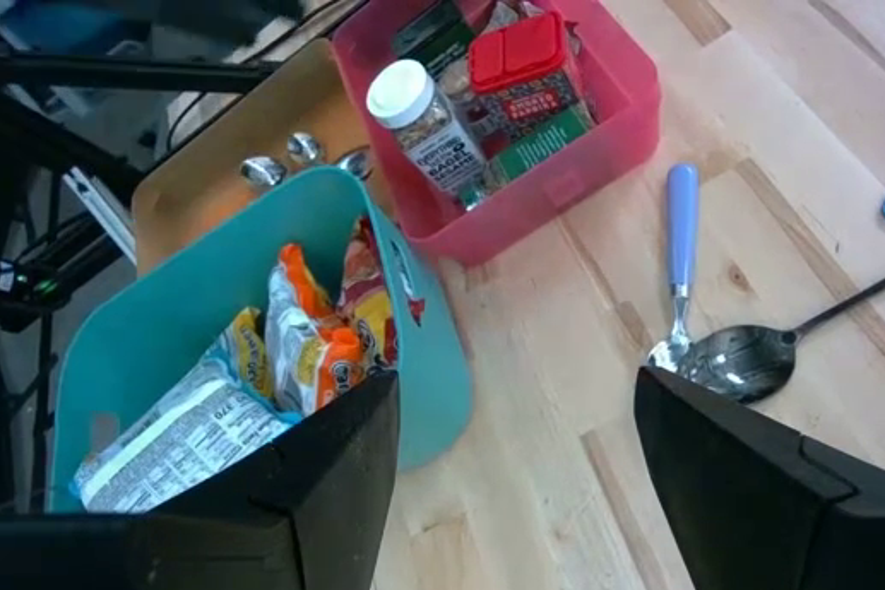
Question: I need to point straight at the white-capped bottle located at <420, 118>. How much left/right, how much up/down?
Answer: left by 0.048 m, up by 0.042 m

Question: Distance, please: fingertips to the red box located at <521, 77>.
Answer: 0.299 m

Question: What tool-frame translation puts the tip on the pink bin located at <618, 127>?
Answer: right by 0.077 m, up by 0.038 m, forward by 0.267 m

Question: What is the remaining forward travel for the fingers to reach the white-capped bottle located at <420, 118>?
Answer: 0.287 m

